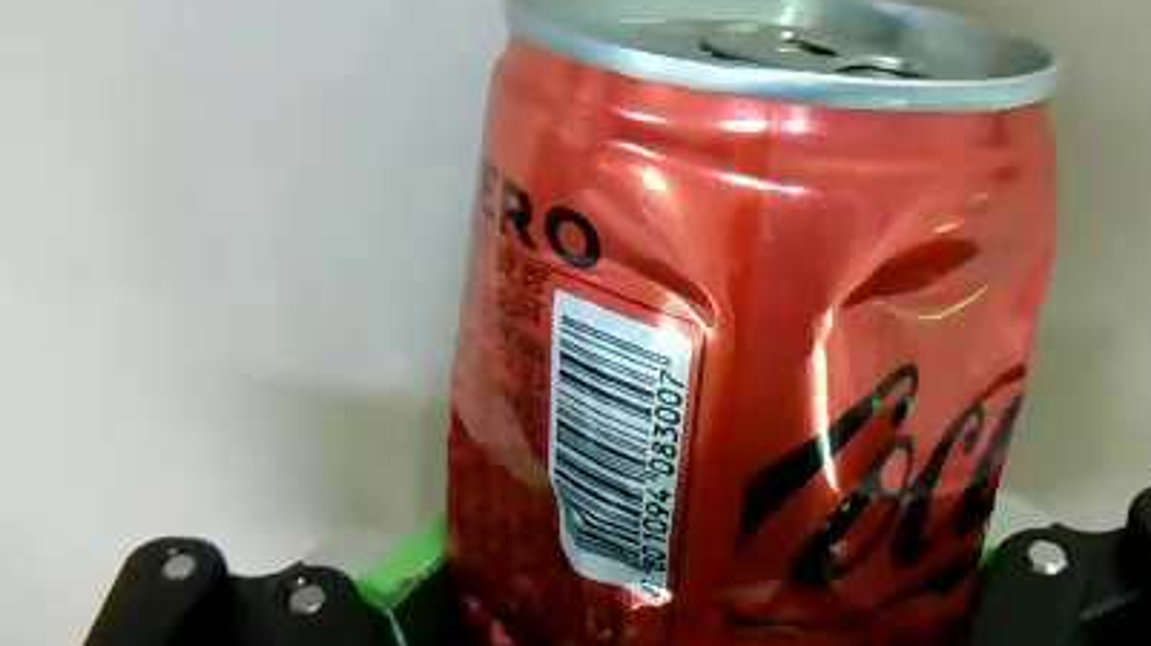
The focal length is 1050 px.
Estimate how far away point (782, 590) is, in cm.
9.1
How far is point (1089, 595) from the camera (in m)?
0.101
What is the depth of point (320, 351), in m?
0.149
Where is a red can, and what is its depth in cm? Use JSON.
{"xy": [762, 222], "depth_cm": 8.2}
